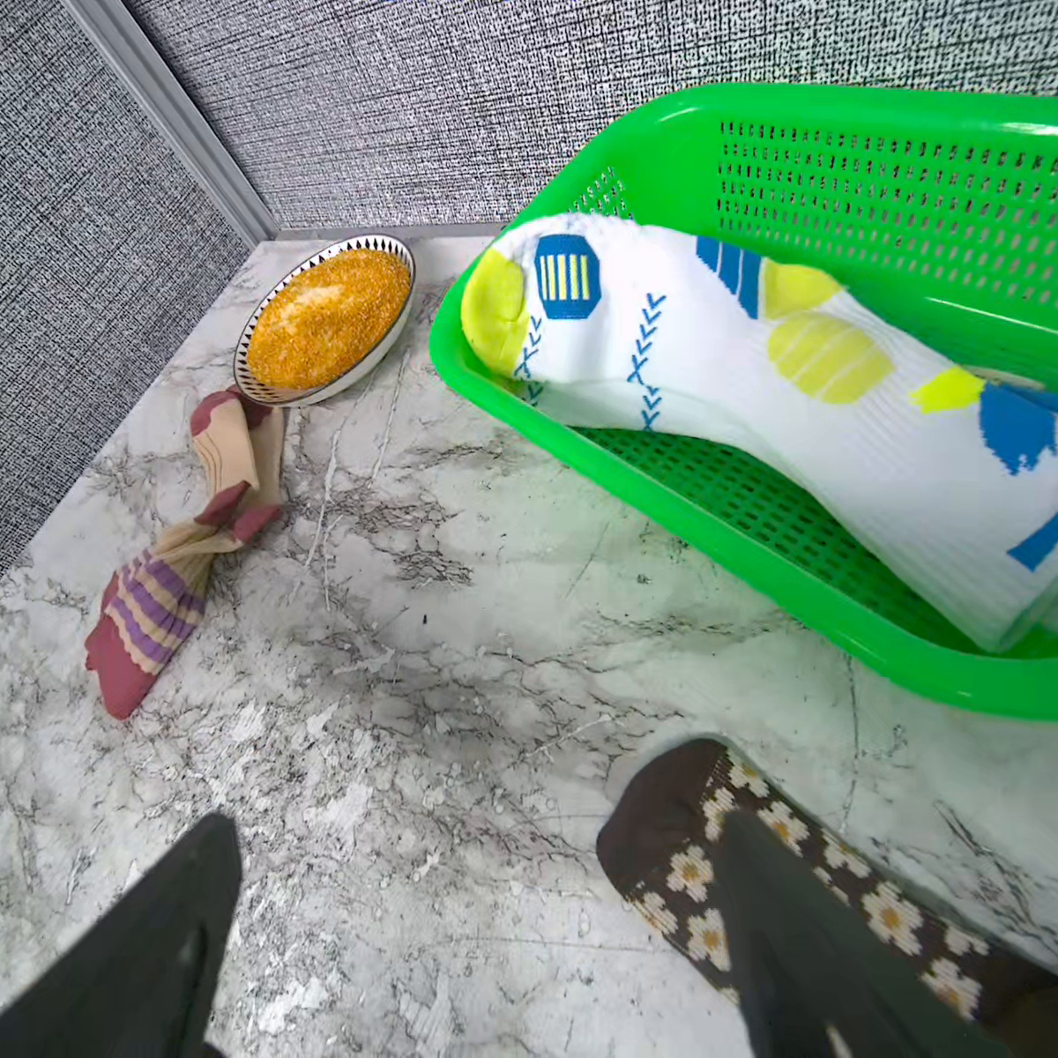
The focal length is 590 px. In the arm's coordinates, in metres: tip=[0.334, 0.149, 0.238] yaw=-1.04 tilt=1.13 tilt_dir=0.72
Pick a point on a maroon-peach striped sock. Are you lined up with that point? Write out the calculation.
Maroon-peach striped sock: pixel (167, 585)
Going straight down, the gripper lands at: (670, 933)
Gap right in the image ≈ -0.341 m
Gap up in the image ≈ 0.217 m
Image right, in the arm's axes = (cos(yaw), sin(yaw)) = (cos(-1.04), sin(-1.04)) = (0.506, -0.862)
Image up, in the arm's axes = (-sin(yaw), cos(yaw)) = (0.862, 0.506)
Move = gap right · image right + gap up · image up = -0.341 · (0.506, -0.862) + 0.217 · (0.862, 0.506) = (0.015, 0.404) m
Goal = tip + move = (0.334, 0.149) + (0.015, 0.404) = (0.349, 0.553) m
Distance to move = √(0.015² + 0.404²) = 0.404 m
Lined up (within 0.02 m)? 0.404 ≥ 0.02, so no
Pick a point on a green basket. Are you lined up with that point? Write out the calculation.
Green basket: pixel (935, 210)
Going straight down, the gripper lands at: (670, 933)
Gap right in the image ≈ 0.204 m
Gap up in the image ≈ 0.299 m
Image right, in the arm's axes = (cos(yaw), sin(yaw)) = (cos(-1.04), sin(-1.04)) = (0.506, -0.862)
Image up, in the arm's axes = (-sin(yaw), cos(yaw)) = (0.862, 0.506)
Move = gap right · image right + gap up · image up = 0.204 · (0.506, -0.862) + 0.299 · (0.862, 0.506) = (0.361, -0.025) m
Goal = tip + move = (0.334, 0.149) + (0.361, -0.025) = (0.695, 0.124) m
Distance to move = √(0.361² + (-0.025)²) = 0.362 m
Lined up (within 0.02 m)? 0.362 ≥ 0.02, so no
